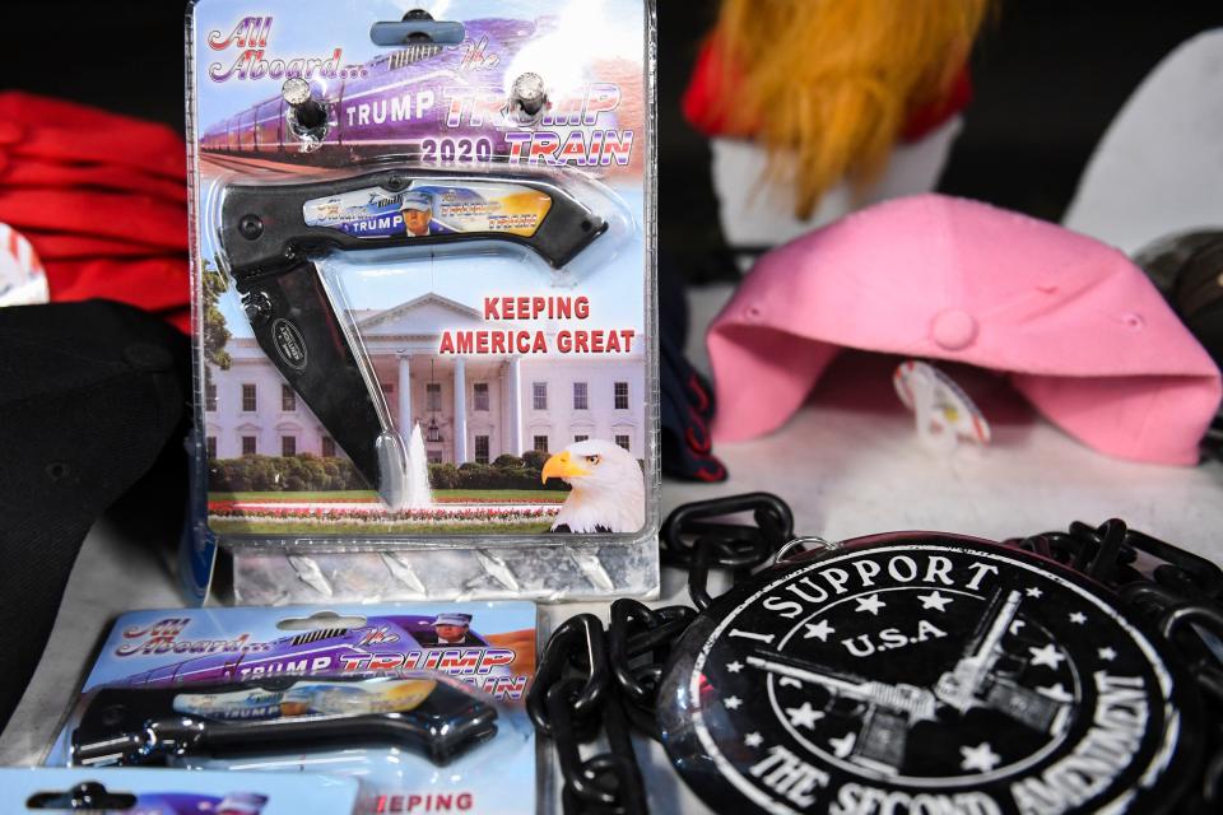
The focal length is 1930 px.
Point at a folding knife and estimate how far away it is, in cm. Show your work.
Location: (278, 720)
Opposite edges: (75, 731), (496, 712)
Apparent span = √((496 − 75)² + (731 − 712)²) = 421 px
Real span ≈ 11.5 cm
Distance = focal length × real span ÷ apparent span = 1930 × 11.5 ÷ 421 = 52.7 cm
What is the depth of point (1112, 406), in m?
0.68
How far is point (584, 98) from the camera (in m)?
0.57
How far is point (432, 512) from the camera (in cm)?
59.0
